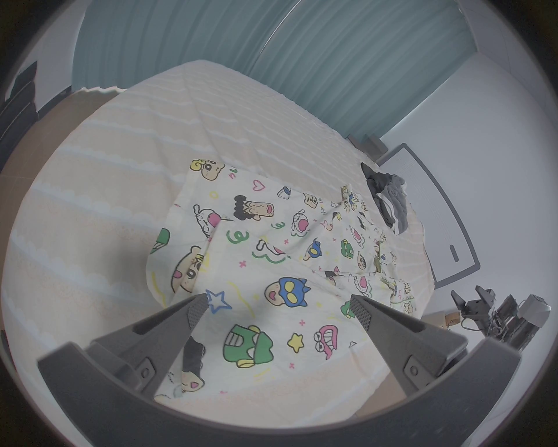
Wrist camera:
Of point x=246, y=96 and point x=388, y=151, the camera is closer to point x=246, y=96.
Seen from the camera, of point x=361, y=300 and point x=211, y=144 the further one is point x=211, y=144.
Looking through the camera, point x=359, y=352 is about 18.9 cm away.
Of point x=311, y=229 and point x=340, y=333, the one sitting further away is point x=311, y=229.
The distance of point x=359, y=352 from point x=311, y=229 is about 23.6 cm.
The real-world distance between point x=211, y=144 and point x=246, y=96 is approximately 43.7 cm.
